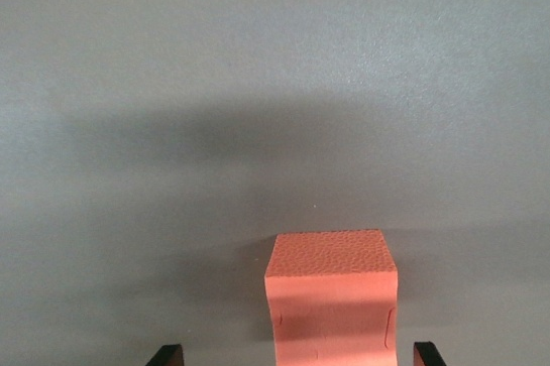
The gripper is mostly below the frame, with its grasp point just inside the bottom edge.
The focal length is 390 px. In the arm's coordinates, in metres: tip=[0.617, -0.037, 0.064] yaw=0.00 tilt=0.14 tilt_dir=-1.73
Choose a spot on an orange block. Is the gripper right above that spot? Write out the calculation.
Orange block: at (332, 310)
Where the gripper would land: (302, 325)
Offset right in the image ≈ 0.014 m
Offset up in the image ≈ 0.008 m
Image right, in the arm's axes = (cos(yaw), sin(yaw)) = (cos(0.00), sin(0.00)) = (1.000, 0.000)
Image up, in the arm's axes = (-sin(yaw), cos(yaw)) = (0.000, 1.000)
Move = offset right · image right + offset up · image up = 0.014 · (1.000, 0.000) + 0.008 · (0.000, 1.000) = (0.014, 0.008) m
Target = tip + move = (0.617, -0.037) + (0.014, 0.008) = (0.631, -0.029) m
Distance to move = √(0.014² + 0.008²) = 0.016 m
Lined up (within 0.02 m)? 0.016 < 0.02, so yes
